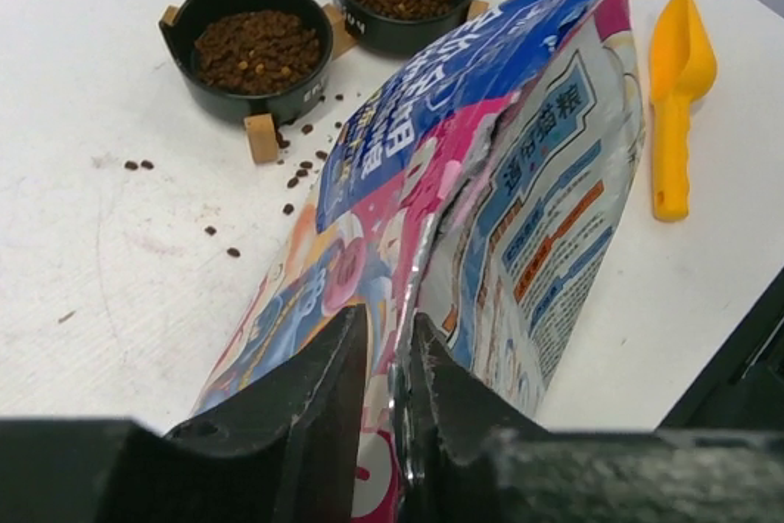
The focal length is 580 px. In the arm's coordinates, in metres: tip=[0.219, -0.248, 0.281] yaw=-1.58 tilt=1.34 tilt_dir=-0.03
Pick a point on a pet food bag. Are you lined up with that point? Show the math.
Pet food bag: pixel (467, 201)
Spot straight below the gripper: (384, 322)
Offset right in the picture: about 0.021 m
Offset up in the picture: about 0.033 m
Picture right, in the arm's axes = (cos(yaw), sin(yaw)) = (cos(-1.58), sin(-1.58)) = (-0.009, -1.000)
Picture up, in the arm's axes = (-sin(yaw), cos(yaw)) = (1.000, -0.009)
Move = offset right * picture right + offset up * picture up = 0.021 * (-0.009, -1.000) + 0.033 * (1.000, -0.009) = (0.033, -0.021) m
Goal = tip + move = (0.219, -0.248) + (0.033, -0.021) = (0.252, -0.269) m
Length of the move = sqrt(0.033^2 + (-0.021)^2) = 0.039 m
Lined up (within 0.02 m)? 0.039 >= 0.02, so no
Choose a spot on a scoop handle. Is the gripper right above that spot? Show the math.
Scoop handle: pixel (669, 145)
Spot straight below the gripper: (384, 322)
Offset right in the picture: about 0.250 m
Offset up in the picture: about 0.251 m
Picture right, in the arm's axes = (cos(yaw), sin(yaw)) = (cos(-1.58), sin(-1.58)) = (-0.009, -1.000)
Picture up, in the arm's axes = (-sin(yaw), cos(yaw)) = (1.000, -0.009)
Move = offset right * picture right + offset up * picture up = 0.250 * (-0.009, -1.000) + 0.251 * (1.000, -0.009) = (0.249, -0.252) m
Goal = tip + move = (0.219, -0.248) + (0.249, -0.252) = (0.468, -0.500) m
Length of the move = sqrt(0.249^2 + (-0.252)^2) = 0.354 m
Lined up (within 0.02 m)? 0.354 >= 0.02, so no
